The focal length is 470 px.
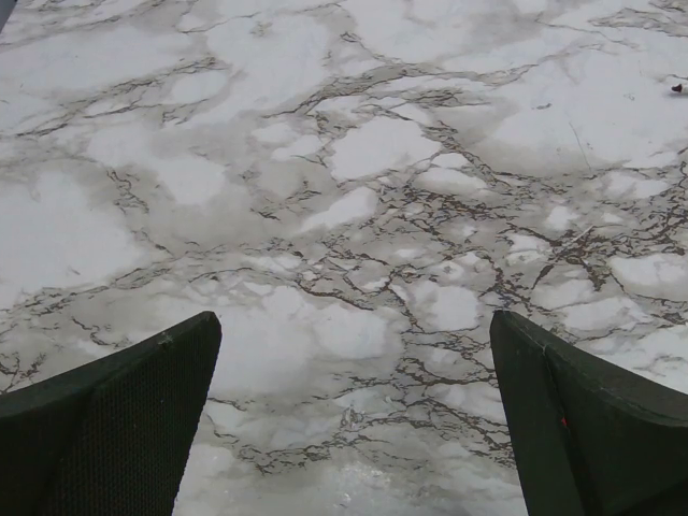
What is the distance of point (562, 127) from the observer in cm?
23.6

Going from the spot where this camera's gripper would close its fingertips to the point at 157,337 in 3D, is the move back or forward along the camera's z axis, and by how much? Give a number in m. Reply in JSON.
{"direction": "back", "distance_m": 0.030}

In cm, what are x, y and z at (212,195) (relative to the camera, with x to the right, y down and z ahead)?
(-6.8, -3.3, 24.8)

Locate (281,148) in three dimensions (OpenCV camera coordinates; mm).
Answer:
(-34, -59, 257)

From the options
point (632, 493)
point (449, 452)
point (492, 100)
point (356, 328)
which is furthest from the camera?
point (492, 100)

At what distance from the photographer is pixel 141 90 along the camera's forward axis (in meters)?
0.297

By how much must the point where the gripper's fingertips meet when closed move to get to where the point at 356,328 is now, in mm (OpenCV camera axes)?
(2, 10, 51)

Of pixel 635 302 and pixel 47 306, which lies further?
pixel 47 306

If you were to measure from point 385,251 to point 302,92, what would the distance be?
0.119m

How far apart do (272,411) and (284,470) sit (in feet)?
0.075

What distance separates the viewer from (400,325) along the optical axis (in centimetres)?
19.8

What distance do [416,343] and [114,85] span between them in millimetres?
252

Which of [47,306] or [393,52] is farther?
[393,52]

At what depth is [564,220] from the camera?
0.687 ft

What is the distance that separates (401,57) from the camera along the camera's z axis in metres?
0.279

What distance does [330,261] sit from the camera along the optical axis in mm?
218

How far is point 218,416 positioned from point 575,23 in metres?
0.294

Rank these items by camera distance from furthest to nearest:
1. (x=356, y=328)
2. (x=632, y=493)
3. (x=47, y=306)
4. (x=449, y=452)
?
(x=47, y=306) → (x=356, y=328) → (x=449, y=452) → (x=632, y=493)

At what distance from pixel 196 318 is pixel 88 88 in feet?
0.791

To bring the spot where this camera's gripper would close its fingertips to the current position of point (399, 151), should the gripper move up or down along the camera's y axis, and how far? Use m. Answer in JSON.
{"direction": "up", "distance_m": 0.076}

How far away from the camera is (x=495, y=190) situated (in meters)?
0.223

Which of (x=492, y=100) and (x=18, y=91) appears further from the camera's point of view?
(x=18, y=91)

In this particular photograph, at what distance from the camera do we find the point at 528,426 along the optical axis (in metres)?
0.111

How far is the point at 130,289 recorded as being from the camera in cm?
22.7

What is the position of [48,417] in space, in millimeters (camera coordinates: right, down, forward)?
(-45, 25, 74)

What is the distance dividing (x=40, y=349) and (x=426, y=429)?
17.5cm

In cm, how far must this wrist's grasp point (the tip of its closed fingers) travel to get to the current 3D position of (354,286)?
6.1
